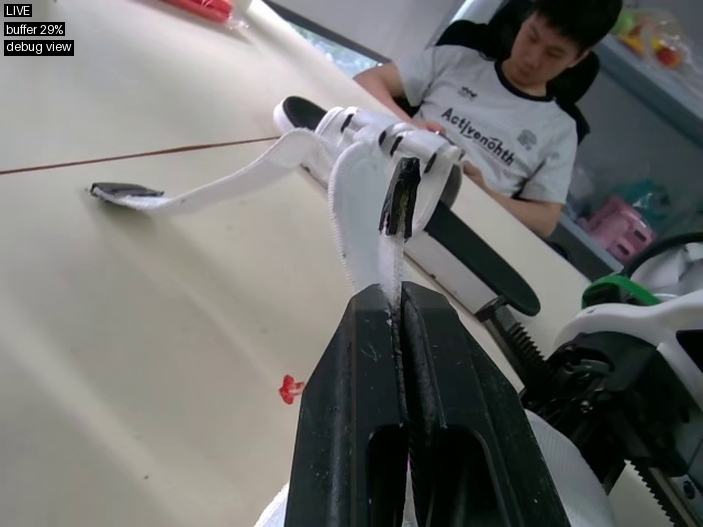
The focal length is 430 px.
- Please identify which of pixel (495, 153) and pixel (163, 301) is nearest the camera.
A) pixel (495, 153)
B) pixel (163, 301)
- B)
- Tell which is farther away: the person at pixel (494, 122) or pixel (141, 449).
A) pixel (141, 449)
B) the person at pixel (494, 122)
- B)
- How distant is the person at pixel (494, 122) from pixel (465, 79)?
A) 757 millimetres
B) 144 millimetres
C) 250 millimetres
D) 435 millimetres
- B)
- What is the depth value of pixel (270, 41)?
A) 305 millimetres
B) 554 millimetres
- B)
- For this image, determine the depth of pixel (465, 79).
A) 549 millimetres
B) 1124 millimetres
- B)
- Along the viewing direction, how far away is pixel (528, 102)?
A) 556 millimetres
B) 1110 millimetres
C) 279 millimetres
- B)
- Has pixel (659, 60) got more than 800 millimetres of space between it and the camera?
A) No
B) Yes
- B)
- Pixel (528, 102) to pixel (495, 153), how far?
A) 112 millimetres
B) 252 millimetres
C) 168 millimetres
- C)
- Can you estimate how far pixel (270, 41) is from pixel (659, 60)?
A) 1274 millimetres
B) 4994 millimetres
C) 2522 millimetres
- A)
